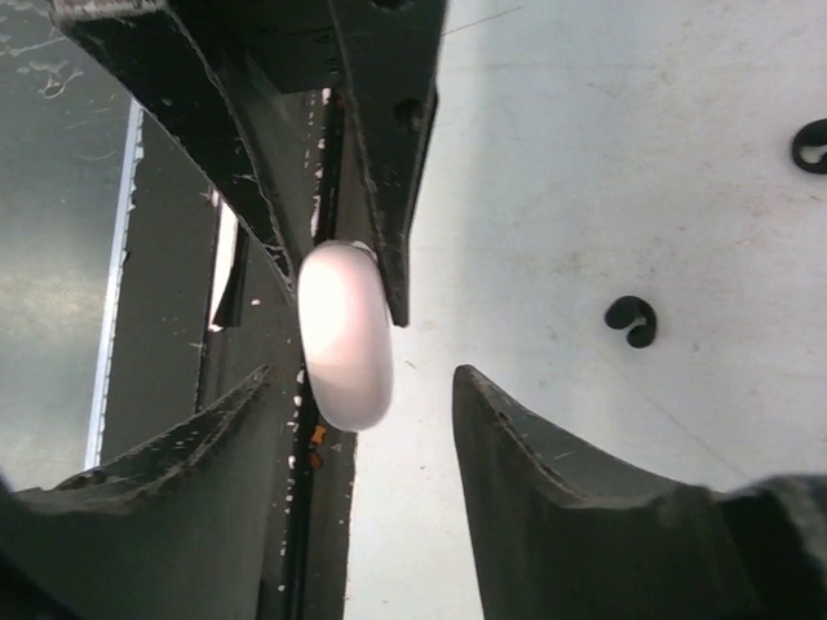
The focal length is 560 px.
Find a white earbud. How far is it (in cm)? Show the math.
Pixel: (341, 297)
Edges: (336, 242), (355, 430)
Span in pixels = sqrt((355 - 336)**2 + (430 - 242)**2) = 189 px
True span ~ 5.1 cm
Depth = focal length * true span / span in pixels = 560 * 5.1 / 189 = 15.1 cm
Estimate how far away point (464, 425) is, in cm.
13.1
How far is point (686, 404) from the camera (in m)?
0.273
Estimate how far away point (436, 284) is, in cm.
30.4
